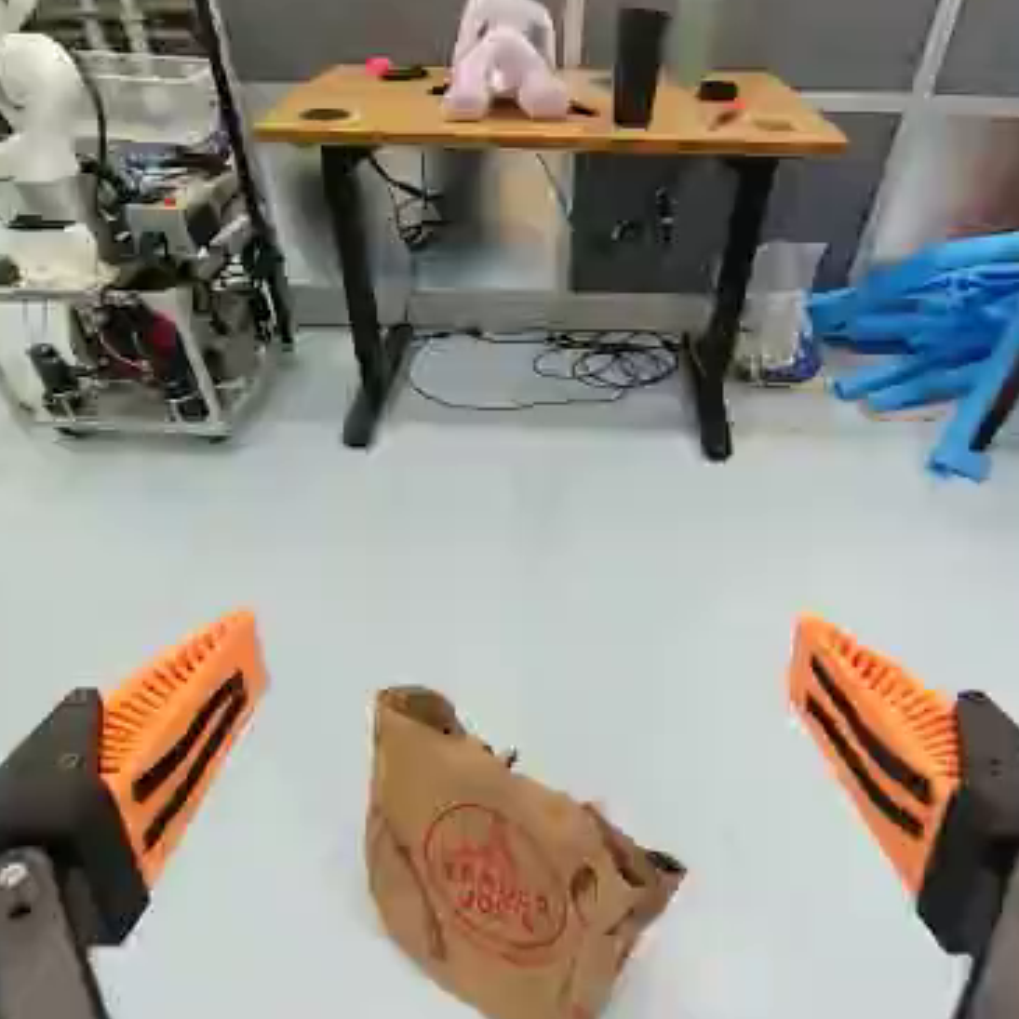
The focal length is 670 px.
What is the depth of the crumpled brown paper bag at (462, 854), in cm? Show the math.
Physical size: about 33.5 cm
Edge pixels: (368, 788), (621, 968)
Apparent size = sqrt((621 - 368)^2 + (968 - 788)^2) = 310 px
Depth = focal length * physical size / apparent size = 670 * 33.5 / 310 = 72.4 cm
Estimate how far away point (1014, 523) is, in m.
1.437
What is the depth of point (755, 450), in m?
1.623
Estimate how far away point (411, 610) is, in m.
1.275
